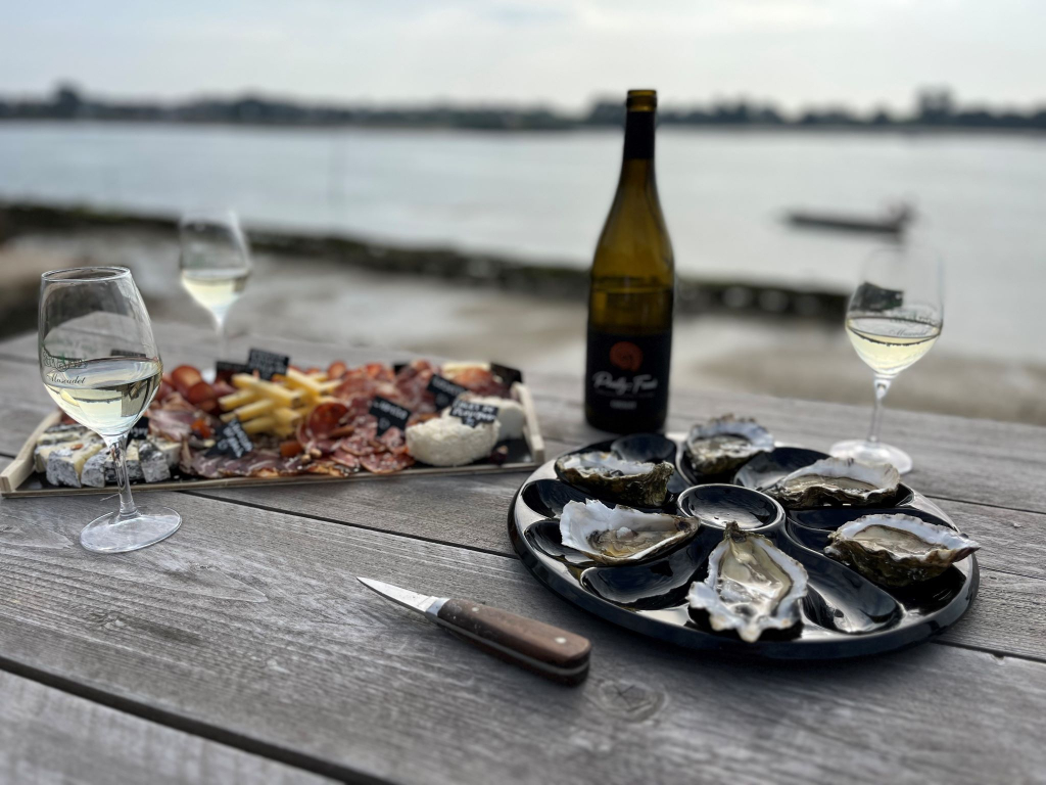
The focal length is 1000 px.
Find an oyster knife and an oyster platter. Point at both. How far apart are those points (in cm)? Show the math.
Oyster knife: at (498, 633), depth ~ 54.4 cm
Oyster platter: at (744, 543), depth ~ 58.9 cm
Offset across the image ~ 14.9 cm
Depth offset = 58.9 - 54.4 = 4.5 cm
Straight-line distance = sqrt(offset across the image**2 + depth offset**2) = sqrt(14.9**2 + 4.5**2) = 15.6 cm
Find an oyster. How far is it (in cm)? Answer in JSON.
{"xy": [898, 548], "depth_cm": 60.6}
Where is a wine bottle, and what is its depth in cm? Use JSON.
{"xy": [632, 294], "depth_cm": 100.9}
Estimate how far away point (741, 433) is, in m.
0.788
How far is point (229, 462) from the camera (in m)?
0.782
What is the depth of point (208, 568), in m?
0.637
